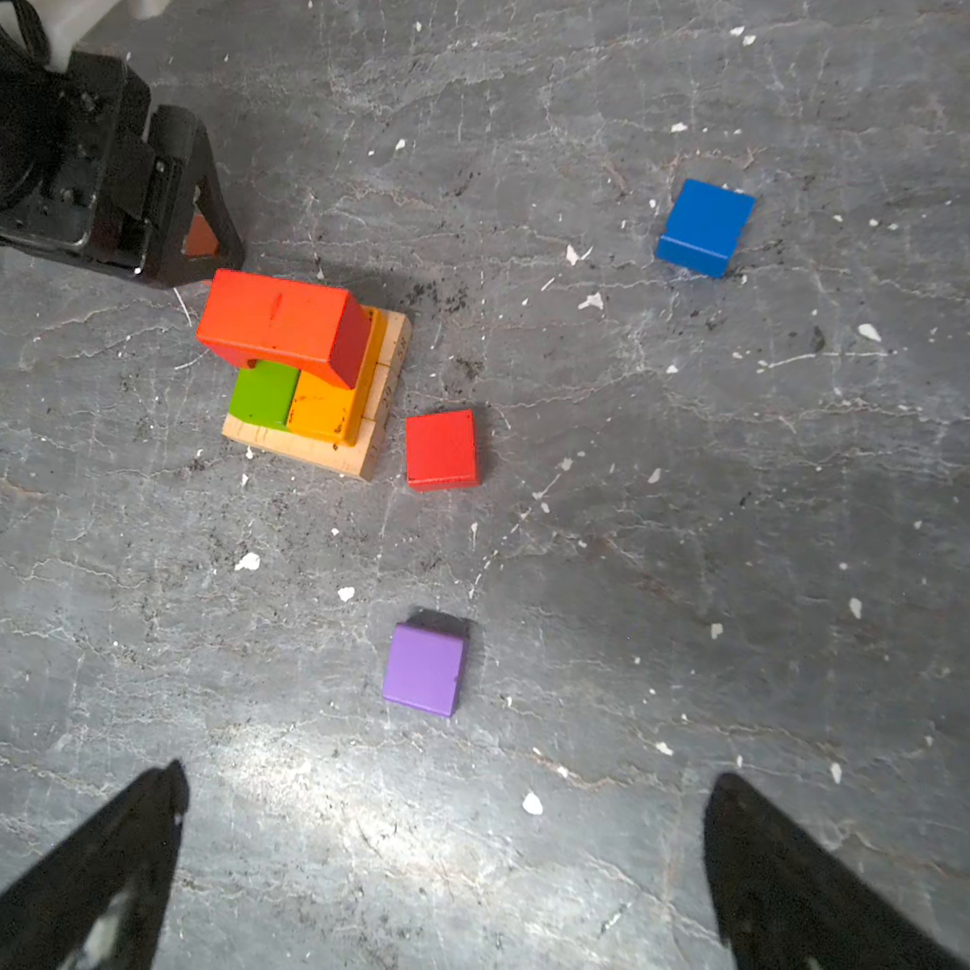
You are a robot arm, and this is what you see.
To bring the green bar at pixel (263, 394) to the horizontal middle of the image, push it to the right.
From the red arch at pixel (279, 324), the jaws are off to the right as seen in the photo.
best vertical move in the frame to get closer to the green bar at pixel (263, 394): up
